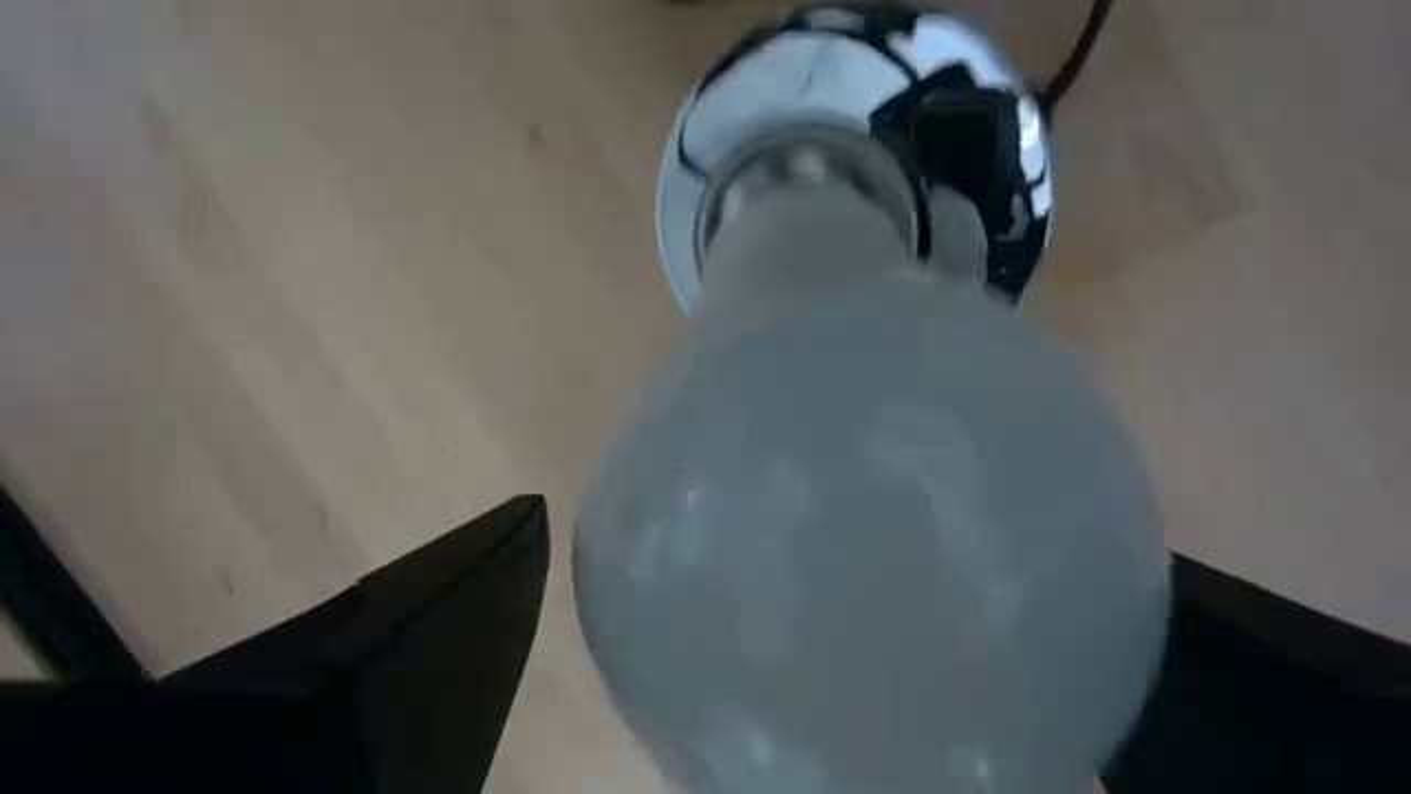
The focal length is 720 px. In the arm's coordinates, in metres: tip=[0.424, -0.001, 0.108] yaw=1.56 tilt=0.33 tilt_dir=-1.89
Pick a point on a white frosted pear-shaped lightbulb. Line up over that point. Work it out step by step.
White frosted pear-shaped lightbulb: at (869, 554)
Where the gripper would land: (859, 388)
Error right in the image ~ 0.018 m
Error up in the image ~ 0.018 m (measured in the arm's xy plane; from this camera angle, the point appears below the landing spot)
Image right, in the arm's axes = (cos(yaw), sin(yaw)) = (cos(1.56), sin(1.56)) = (0.011, 1.000)
Image up, in the arm's axes = (-sin(yaw), cos(yaw)) = (-1.000, 0.011)
Move = error right * image right + error up * image up = 0.018 * (0.011, 1.000) + 0.018 * (-1.000, 0.011) = (-0.018, 0.018) m
New position = tip + move = (0.424, -0.001) + (-0.018, 0.018) = (0.406, 0.017) m
Distance to move = sqrt((-0.018)**2 + 0.018**2) = 0.025 m
Lined up to begin with (within 0.02 m)? 0.025 >= 0.02, so no
